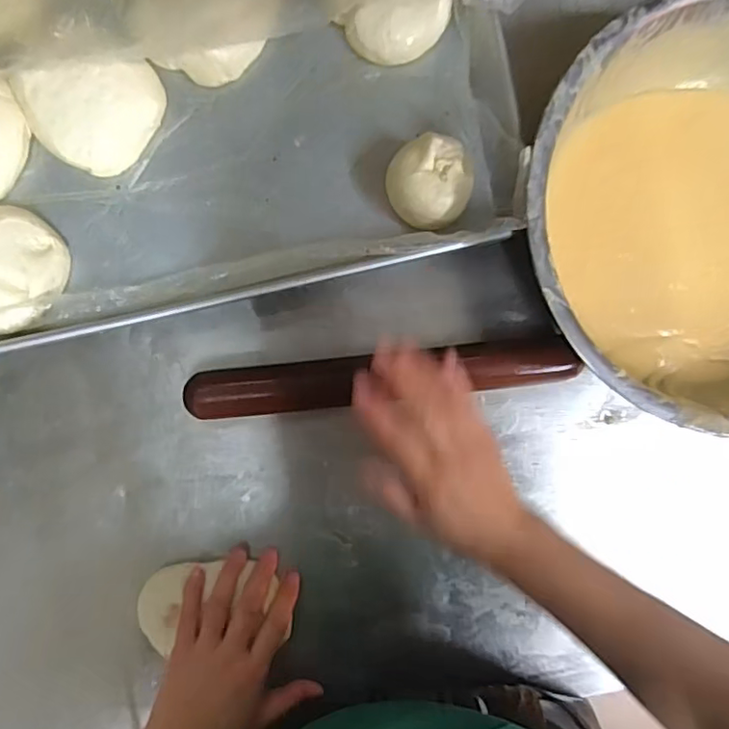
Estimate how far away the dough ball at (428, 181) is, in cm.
45.0
